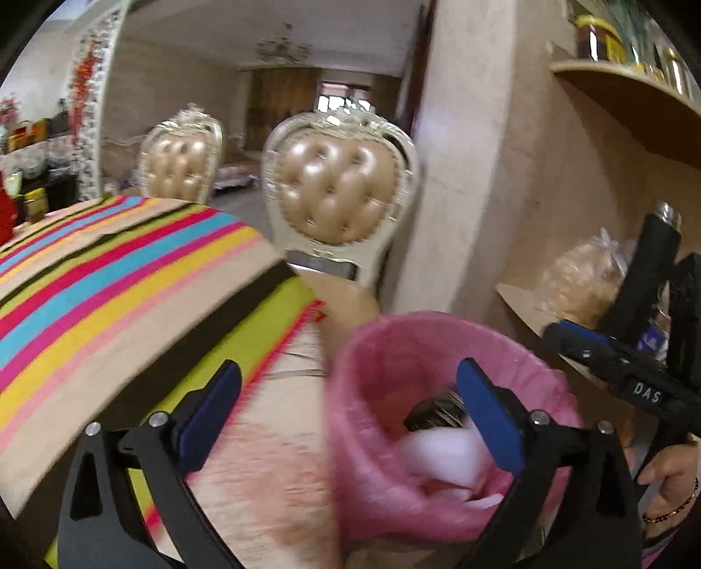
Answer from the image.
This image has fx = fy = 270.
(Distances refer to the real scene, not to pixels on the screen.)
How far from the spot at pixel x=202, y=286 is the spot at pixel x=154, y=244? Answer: 0.189 meters.
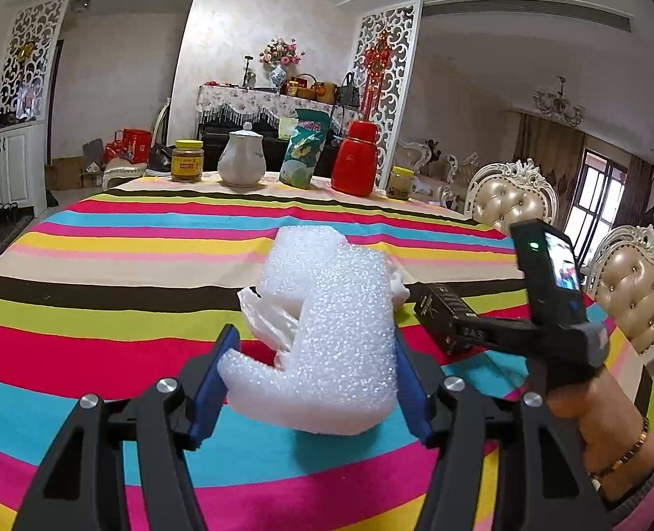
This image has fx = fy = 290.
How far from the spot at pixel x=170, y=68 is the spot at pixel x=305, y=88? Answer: 1.798 meters.
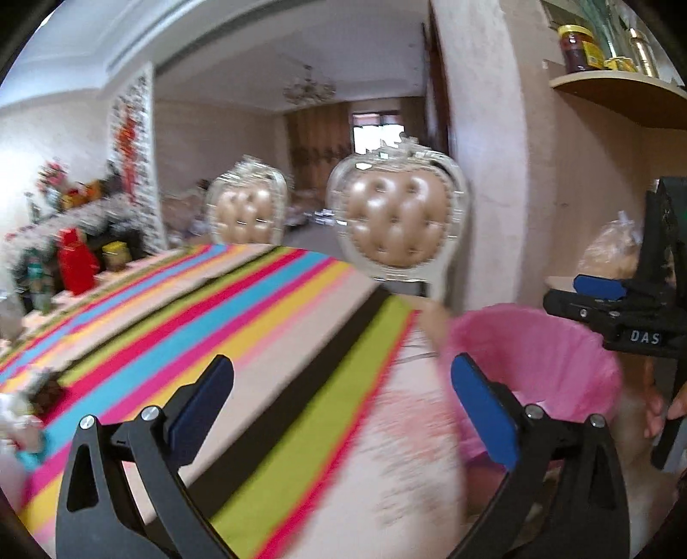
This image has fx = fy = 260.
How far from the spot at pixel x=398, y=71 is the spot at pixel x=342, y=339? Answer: 4.449 meters.
